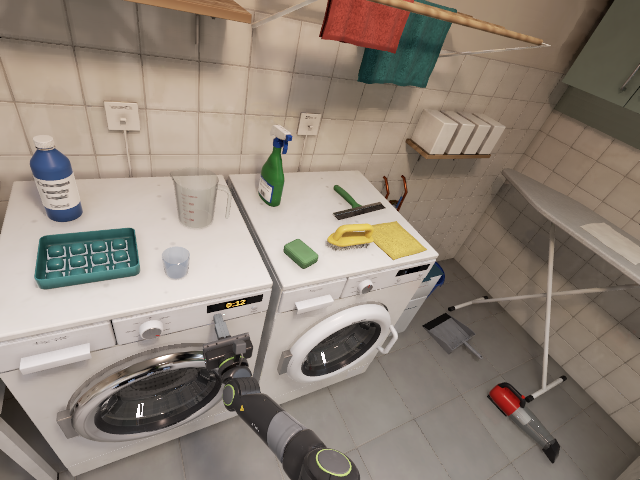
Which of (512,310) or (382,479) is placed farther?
(512,310)

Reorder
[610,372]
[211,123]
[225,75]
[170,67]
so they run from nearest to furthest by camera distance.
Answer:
[170,67]
[225,75]
[211,123]
[610,372]

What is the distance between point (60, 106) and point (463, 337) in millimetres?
2182

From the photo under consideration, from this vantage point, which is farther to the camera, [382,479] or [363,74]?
[382,479]

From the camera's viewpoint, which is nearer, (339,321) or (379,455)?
(339,321)

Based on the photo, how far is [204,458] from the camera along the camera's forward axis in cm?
129.2

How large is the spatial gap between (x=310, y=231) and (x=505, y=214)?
172.1 cm

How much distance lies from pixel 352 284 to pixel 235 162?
64.0 cm

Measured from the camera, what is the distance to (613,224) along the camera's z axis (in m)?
1.688

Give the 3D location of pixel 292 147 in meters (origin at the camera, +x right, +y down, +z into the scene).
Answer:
(-0.109, -0.367, 1.338)

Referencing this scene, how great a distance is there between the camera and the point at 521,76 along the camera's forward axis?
5.387 feet

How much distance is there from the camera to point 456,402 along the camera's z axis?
1.723m

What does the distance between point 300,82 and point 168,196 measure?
59.3cm

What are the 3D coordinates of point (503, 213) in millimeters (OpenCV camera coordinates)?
(1238, -179, 2274)

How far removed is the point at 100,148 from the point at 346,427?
1449mm

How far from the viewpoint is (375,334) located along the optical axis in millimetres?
1355

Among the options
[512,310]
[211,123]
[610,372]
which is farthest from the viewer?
[512,310]

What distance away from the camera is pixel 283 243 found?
40.99 inches

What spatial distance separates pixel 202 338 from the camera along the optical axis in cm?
94.2

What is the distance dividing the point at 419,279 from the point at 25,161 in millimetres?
1311

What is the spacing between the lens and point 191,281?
2.789 ft

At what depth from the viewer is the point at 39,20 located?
2.614 ft

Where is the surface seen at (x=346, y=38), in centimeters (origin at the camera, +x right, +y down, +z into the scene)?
(6.7, -50.6, 84.6)
